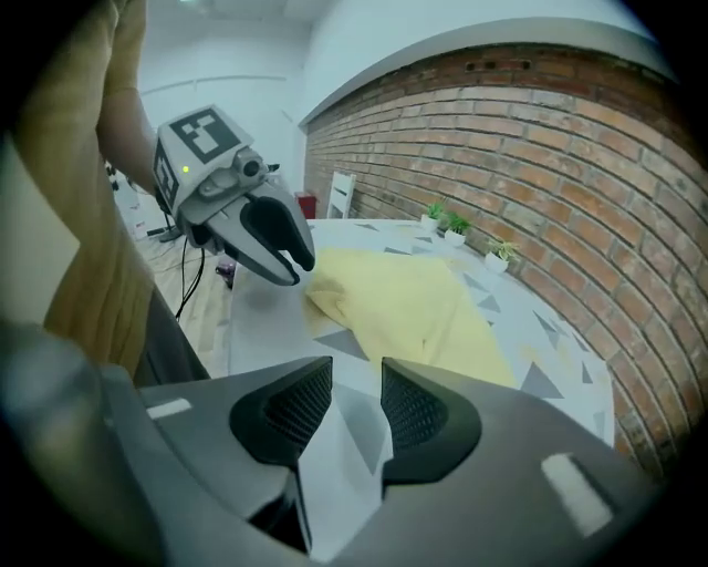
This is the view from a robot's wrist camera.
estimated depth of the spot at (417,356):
15.6 centimetres
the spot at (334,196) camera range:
118.7 centimetres
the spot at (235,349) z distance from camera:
13.0 centimetres
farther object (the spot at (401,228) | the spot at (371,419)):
the spot at (401,228)
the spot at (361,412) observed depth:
10.8 centimetres
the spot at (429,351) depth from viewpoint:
16.3 centimetres
